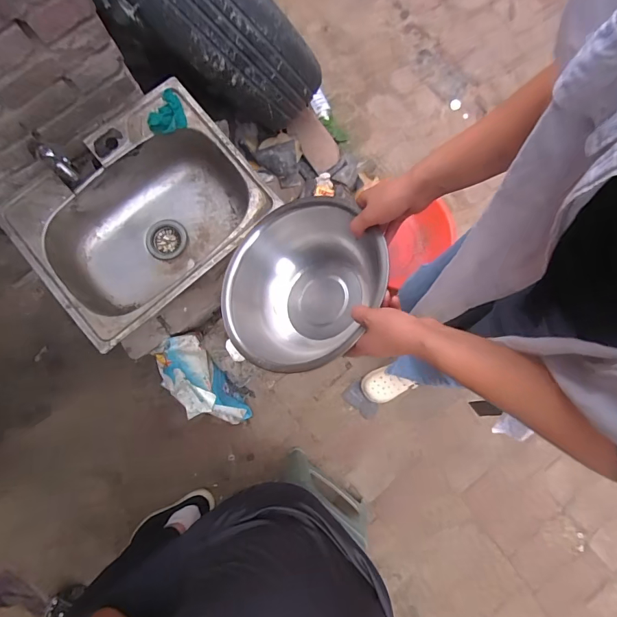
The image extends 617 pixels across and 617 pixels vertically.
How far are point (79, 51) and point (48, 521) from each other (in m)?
1.31

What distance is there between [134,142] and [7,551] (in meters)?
1.31

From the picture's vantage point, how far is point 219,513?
80.0 cm

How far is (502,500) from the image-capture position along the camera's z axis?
52.00 inches

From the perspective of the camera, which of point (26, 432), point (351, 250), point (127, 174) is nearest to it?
point (351, 250)

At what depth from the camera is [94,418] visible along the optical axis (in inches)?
49.63

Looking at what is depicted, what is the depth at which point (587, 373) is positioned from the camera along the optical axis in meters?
0.33

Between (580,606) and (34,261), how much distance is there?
1817 millimetres

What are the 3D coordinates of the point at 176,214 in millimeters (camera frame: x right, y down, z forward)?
(-353, -250, 1055)

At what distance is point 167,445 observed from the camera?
128.7 cm

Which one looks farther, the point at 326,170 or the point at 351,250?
the point at 326,170

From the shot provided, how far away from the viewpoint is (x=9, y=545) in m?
1.22

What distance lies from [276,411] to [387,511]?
482 mm

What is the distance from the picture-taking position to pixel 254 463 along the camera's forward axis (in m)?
1.28

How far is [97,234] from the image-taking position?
1.01 meters

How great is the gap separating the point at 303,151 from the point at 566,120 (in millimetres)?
1177

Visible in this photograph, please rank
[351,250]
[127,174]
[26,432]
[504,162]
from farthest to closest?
[26,432]
[127,174]
[351,250]
[504,162]

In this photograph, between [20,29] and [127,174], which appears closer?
[20,29]

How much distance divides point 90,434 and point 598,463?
1.34 metres

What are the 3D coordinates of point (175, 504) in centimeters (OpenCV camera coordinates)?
(-41.9, 61.5, 123.0)

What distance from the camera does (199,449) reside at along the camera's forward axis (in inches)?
50.42

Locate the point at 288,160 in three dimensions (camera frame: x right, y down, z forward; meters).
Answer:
(-0.070, -0.503, 1.363)

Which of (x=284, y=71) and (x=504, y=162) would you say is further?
(x=284, y=71)
